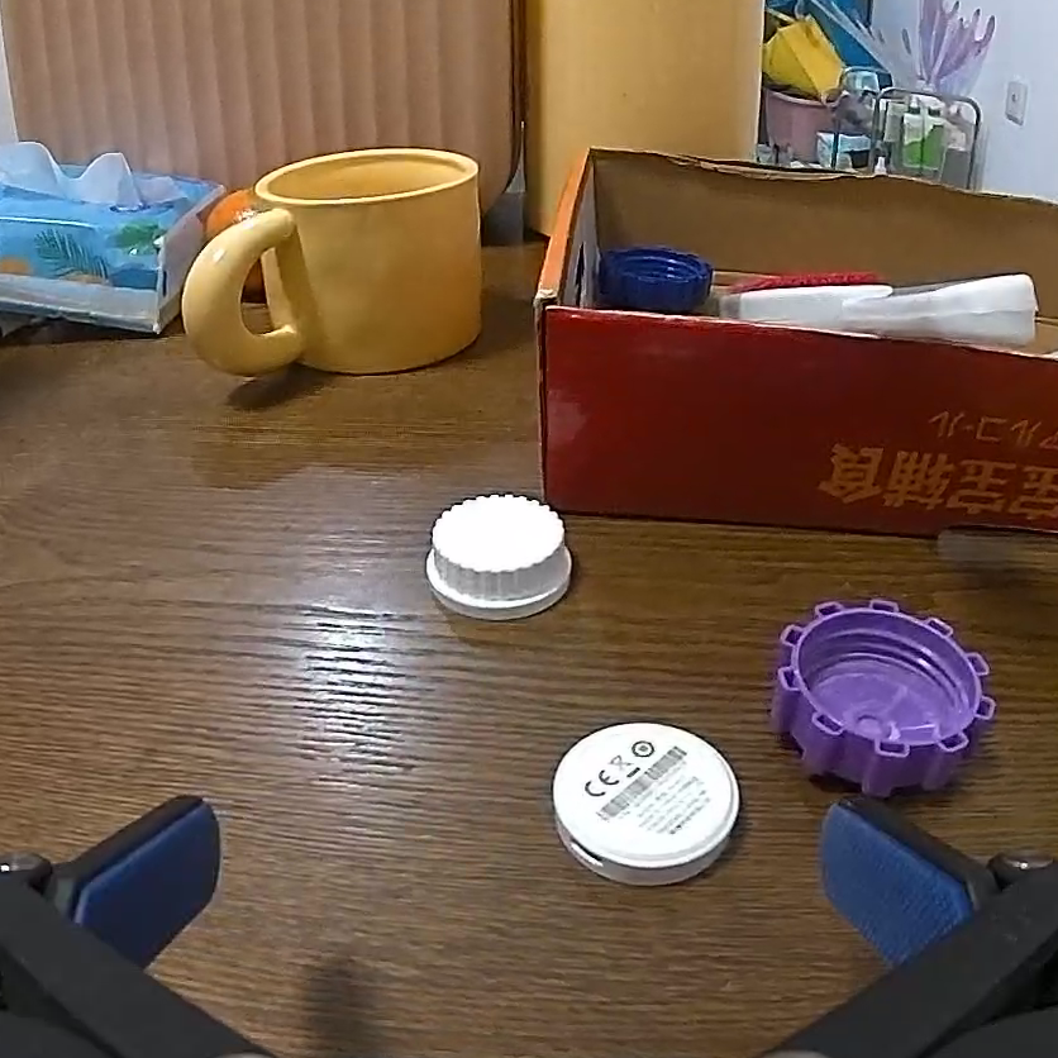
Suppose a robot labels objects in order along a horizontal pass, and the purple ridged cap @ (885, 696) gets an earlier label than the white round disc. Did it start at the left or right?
right

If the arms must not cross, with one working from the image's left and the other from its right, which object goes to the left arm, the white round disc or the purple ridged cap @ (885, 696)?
the white round disc

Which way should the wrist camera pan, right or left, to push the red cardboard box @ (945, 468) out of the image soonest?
left

